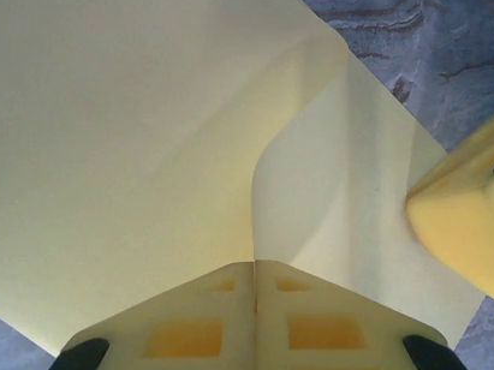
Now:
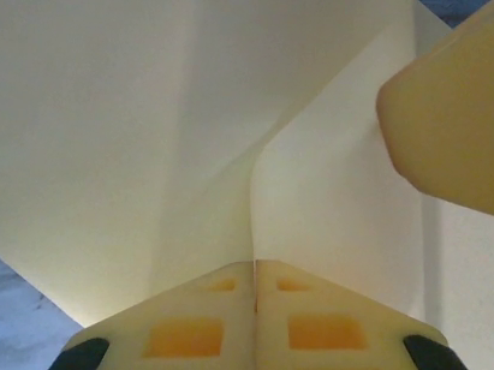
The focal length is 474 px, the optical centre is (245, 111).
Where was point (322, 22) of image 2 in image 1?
[234, 22]
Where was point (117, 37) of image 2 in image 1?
[40, 44]
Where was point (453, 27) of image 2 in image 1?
[358, 21]
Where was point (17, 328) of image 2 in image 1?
out of view
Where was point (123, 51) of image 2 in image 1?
[46, 56]
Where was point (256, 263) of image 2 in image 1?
on the gripper
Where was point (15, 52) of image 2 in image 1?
out of view
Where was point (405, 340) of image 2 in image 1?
on the gripper
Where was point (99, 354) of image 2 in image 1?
on the gripper
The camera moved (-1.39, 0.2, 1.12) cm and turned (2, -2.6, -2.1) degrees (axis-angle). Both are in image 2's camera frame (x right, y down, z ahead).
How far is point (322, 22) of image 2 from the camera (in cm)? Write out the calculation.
In image 1: (234, 22)
Lens distortion: small
With the camera's turn undone = (234, 22) rotated by (-2, 2.6, 2.1) degrees = (258, 39)
Shift in x = 258 − 322 = -64 px
Pixels from centre = 258 − 245 = 13 px
Depth = (focal length × move right − pixels from centre × move ahead) ÷ shift = (474 × (-1.39) − 13 × 1.12) ÷ (-64) = (-658.86 − 14.56) ÷ (-64) = -673.42 ÷ (-64) = 10.5 cm
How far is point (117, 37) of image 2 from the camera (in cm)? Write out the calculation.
In image 1: (40, 44)
Lens distortion: small
With the camera's turn undone = (40, 44) rotated by (-2, 2.6, 2.1) degrees = (68, 55)
Shift in x = 68 − 117 = -49 px
Pixels from centre = 68 − 245 = -177 px
Depth = (focal length × move right − pixels from centre × move ahead) ÷ shift = (474 × (-1.39) − (-177) × 1.12) ÷ (-49) = (-658.86 − (-198.24)) ÷ (-49) = -460.62 ÷ (-49) = 9.4 cm
